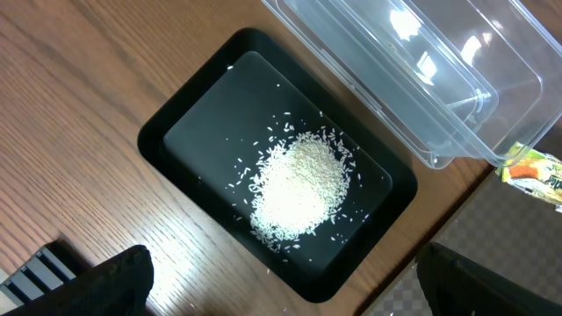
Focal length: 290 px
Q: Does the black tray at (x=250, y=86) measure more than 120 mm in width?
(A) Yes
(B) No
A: A
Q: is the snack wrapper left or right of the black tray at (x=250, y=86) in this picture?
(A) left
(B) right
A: B
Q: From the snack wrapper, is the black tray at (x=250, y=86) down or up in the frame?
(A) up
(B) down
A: A
